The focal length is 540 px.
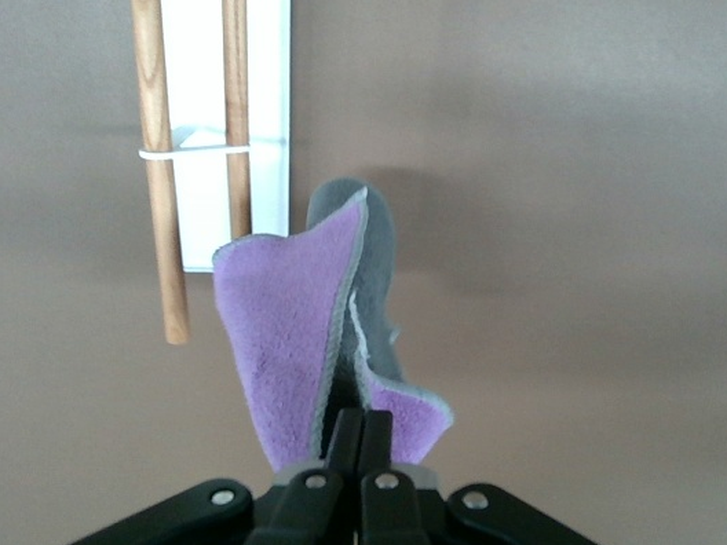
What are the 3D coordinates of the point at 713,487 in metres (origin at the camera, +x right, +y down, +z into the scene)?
(0.421, 0.260, 0.617)

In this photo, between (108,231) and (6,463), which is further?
(6,463)

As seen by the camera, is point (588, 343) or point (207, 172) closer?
point (207, 172)

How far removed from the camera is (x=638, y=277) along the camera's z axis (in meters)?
0.50

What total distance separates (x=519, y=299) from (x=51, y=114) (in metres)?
0.42

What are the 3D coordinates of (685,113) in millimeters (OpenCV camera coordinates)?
(283, -140, 446)

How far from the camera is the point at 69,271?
1.503 ft

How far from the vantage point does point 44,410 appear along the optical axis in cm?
50.4

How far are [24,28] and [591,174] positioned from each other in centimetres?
45.9

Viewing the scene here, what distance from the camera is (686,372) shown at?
550 mm

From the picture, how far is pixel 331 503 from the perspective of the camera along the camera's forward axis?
11.1 centimetres

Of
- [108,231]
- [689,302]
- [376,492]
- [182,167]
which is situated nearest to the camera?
[376,492]

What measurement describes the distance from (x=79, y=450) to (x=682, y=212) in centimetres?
61.2

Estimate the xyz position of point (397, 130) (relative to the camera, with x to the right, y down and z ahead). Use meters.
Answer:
(0.028, -0.117, 0.434)

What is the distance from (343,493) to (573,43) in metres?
0.42

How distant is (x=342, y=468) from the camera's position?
128 millimetres

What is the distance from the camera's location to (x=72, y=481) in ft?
1.75

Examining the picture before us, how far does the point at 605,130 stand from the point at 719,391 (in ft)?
1.10

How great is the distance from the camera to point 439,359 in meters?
0.52

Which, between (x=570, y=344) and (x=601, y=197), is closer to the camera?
(x=601, y=197)

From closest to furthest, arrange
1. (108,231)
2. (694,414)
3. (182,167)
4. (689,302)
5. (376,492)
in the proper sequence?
1. (376,492)
2. (182,167)
3. (108,231)
4. (689,302)
5. (694,414)

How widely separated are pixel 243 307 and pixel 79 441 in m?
0.41

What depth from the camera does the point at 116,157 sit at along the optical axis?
427 millimetres
